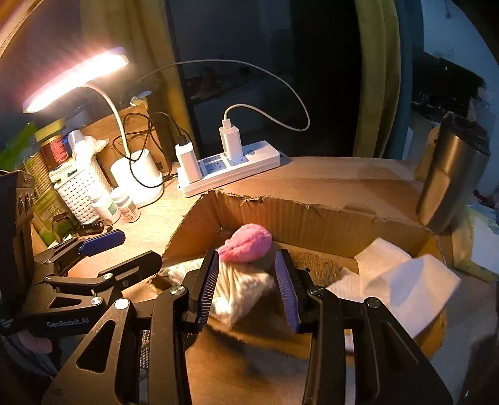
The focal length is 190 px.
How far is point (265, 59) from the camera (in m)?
0.53
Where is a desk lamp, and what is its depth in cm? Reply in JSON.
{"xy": [144, 193], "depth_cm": 32.6}
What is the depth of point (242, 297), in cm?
13.0
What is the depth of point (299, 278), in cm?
8.6
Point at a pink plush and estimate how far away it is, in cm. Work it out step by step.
Location: (250, 242)
Opposite edges: (229, 262), (265, 229)
Apparent size = √((265 - 229)² + (262 - 229)²) = 49 px
Physical size ≈ 4.3 cm
Depth = focal length · physical size / apparent size = 190 · 4.3 / 49 = 16.7 cm
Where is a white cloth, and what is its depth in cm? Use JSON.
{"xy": [395, 280], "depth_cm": 10.7}
